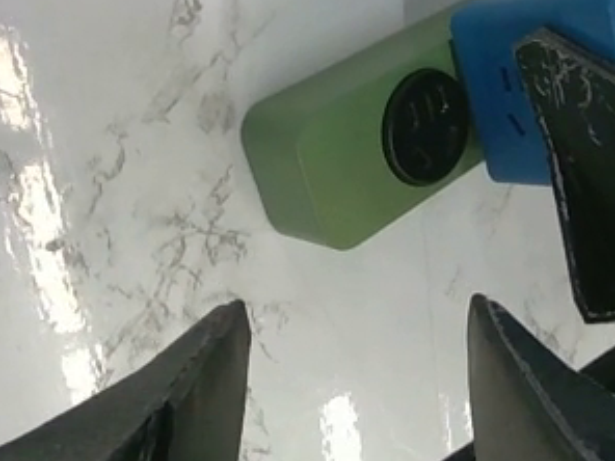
Query: From where this photo was taken, how far away is the surface at (x=343, y=23) in cm?
Result: 26.4
Query: How far from the camera would you say the surface at (x=154, y=258) is in cm?
Result: 24.2
Query: How far away from the viewer does the surface at (x=306, y=287) sit in cm?
Result: 27.8
Query: camera to the surface at (x=510, y=266) distance pls
(in cm)
Result: 34.2
Query: What is the Euclidean distance between the surface at (x=343, y=23) and the surface at (x=445, y=219) in cm?
Result: 8.9
Query: Work out how far the surface at (x=464, y=391) is from the camera's viewpoint. (in cm)
Result: 34.2
